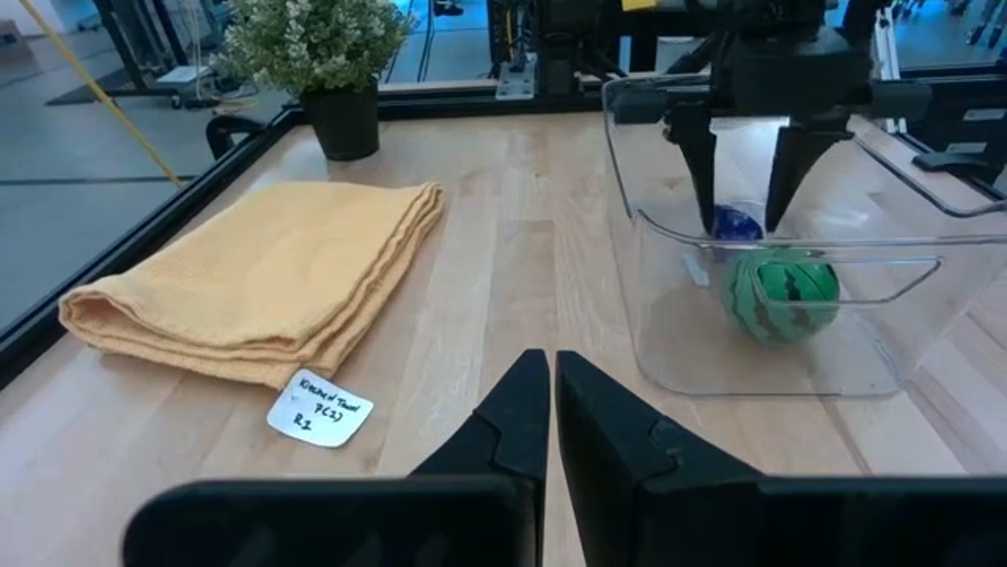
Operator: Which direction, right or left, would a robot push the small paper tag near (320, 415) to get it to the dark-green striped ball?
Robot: right
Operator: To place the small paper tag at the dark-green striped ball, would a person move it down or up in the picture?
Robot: up
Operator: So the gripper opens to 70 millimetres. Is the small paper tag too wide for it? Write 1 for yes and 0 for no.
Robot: 0
